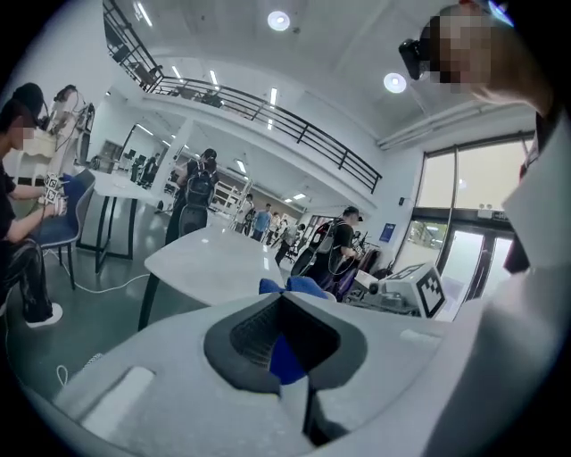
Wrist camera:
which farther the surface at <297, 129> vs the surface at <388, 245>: surface at <297, 129>
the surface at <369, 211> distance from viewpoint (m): 3.5
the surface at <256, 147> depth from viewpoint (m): 3.0
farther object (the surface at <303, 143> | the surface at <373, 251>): surface at <303, 143>
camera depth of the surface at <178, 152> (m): 2.5
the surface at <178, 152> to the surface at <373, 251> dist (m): 5.2
